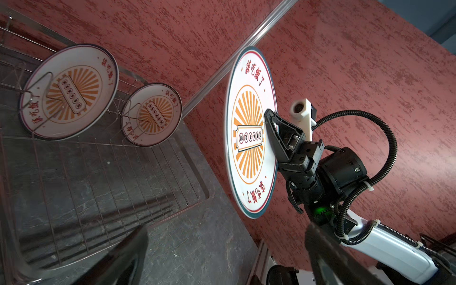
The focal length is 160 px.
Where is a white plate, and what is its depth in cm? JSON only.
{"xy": [152, 108], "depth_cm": 45.4}
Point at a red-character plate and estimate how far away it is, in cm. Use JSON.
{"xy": [250, 94], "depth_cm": 19.5}
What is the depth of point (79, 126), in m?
0.260
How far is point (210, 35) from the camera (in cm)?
63.6
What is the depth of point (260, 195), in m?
0.204
